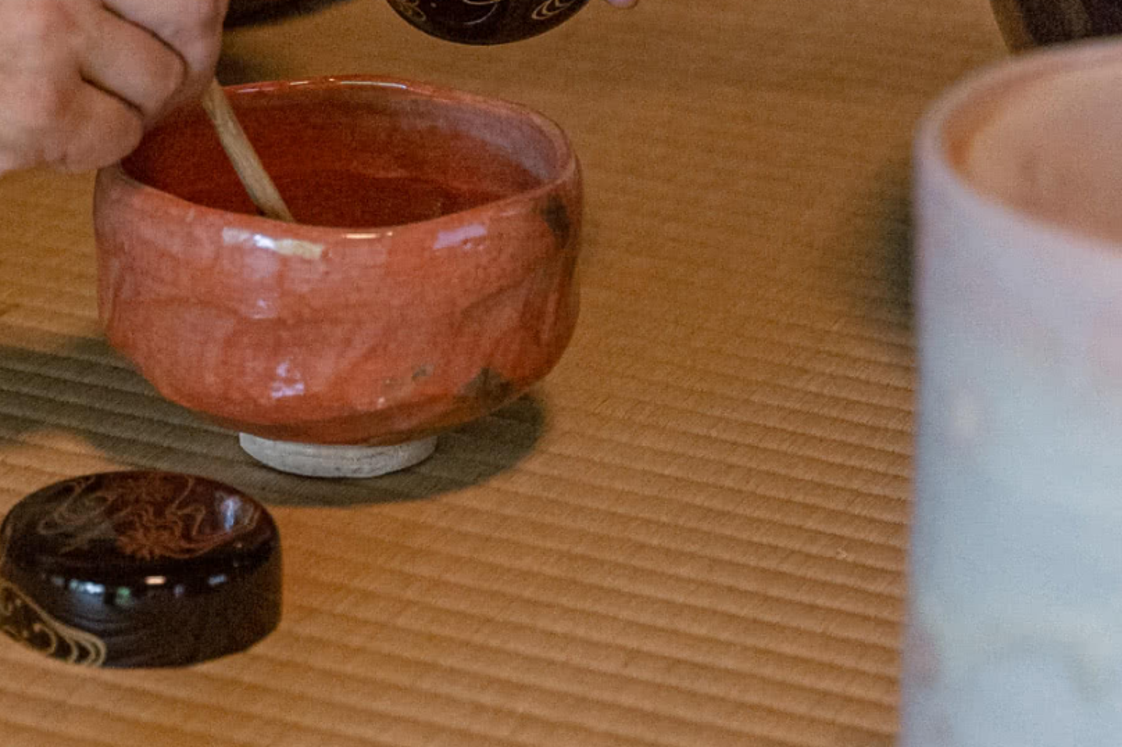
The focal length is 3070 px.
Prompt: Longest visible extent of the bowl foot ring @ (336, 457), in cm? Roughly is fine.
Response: 5 centimeters.

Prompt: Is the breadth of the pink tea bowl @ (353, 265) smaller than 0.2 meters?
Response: Yes

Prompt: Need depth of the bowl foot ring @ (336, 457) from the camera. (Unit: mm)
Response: The camera is 787 millimeters from the bowl foot ring @ (336, 457).

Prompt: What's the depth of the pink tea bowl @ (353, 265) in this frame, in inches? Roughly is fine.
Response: The pink tea bowl @ (353, 265) sits about 29 inches away.

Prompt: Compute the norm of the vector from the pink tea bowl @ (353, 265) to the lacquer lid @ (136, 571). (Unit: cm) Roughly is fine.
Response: About 9 centimeters, straight-line.

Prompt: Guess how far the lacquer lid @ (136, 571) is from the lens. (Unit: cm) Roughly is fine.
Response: 70 centimeters or so.

